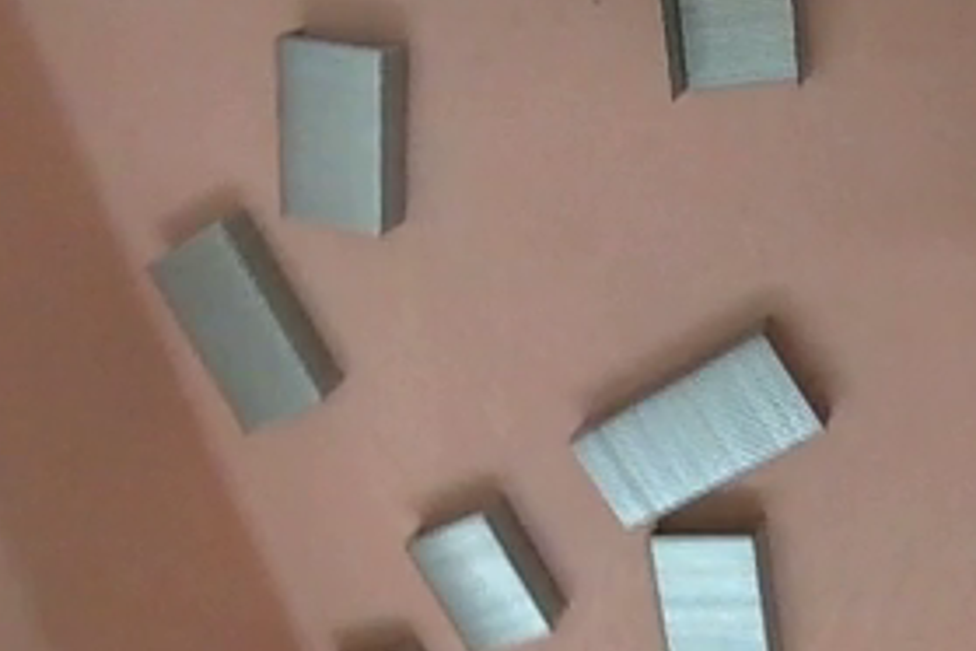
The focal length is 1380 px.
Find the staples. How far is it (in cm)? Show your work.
Pixel: (694, 425)
Opposite edges: (668, 385), (725, 486)
Apparent span = √((725 − 668)² + (486 − 385)²) = 116 px
Real span ≈ 1.3 cm
Distance from the camera = focal length × real span / apparent span = 1380 × 1.3 / 116 = 15.5 cm
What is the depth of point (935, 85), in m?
0.131
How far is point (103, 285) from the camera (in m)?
0.162
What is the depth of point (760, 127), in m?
0.138
